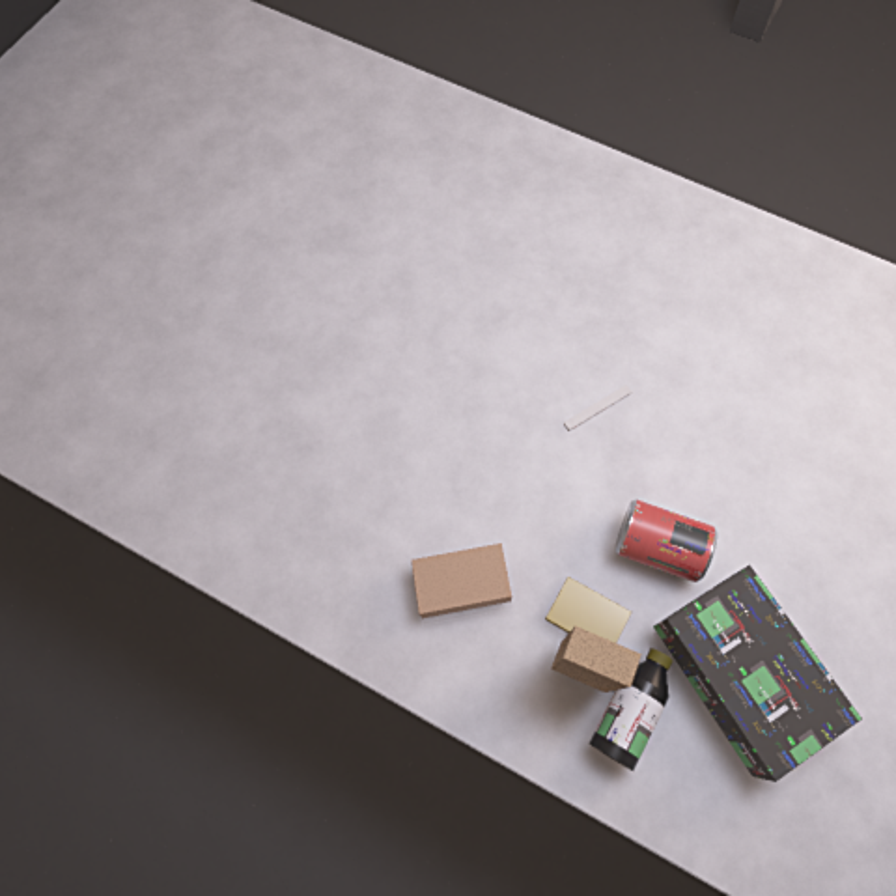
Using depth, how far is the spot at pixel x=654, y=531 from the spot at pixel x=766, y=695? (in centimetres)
21.8 cm.

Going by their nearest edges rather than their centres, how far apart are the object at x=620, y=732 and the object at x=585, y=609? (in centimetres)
2.6 cm.

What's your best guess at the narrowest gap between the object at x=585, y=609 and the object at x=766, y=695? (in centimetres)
3.2 cm.

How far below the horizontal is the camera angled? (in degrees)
69°.

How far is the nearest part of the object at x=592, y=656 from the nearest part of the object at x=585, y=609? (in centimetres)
0.7 cm.

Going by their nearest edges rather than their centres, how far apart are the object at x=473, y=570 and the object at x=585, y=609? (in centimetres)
4.8 cm.

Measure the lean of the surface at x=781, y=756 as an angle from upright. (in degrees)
90°.

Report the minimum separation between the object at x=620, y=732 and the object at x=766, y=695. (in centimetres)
1.0 cm.

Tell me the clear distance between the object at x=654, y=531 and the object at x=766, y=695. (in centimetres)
1.5 cm.

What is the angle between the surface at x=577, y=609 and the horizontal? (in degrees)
0°.

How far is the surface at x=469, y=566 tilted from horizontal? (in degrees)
0°.

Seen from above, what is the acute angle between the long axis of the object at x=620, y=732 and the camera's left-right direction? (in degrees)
58°.

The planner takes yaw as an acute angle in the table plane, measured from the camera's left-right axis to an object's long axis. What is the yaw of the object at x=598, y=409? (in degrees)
31°.

